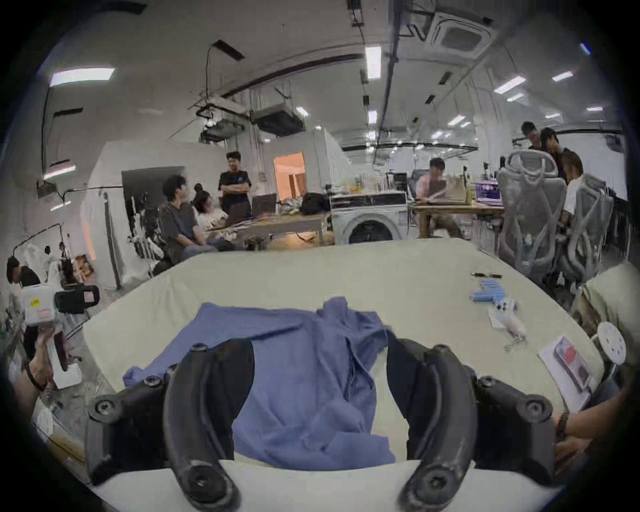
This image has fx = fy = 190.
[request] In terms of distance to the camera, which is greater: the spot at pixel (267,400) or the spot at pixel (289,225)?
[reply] The spot at pixel (289,225).
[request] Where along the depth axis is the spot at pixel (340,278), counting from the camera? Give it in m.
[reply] ~0.713 m.
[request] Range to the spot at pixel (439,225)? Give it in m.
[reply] ~1.971 m.
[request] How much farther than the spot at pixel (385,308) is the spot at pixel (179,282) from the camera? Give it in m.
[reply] ~0.338 m.
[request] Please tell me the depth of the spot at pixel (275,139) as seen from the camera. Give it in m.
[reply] ~5.701 m.
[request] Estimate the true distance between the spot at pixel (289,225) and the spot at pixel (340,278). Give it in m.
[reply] ~0.807 m.
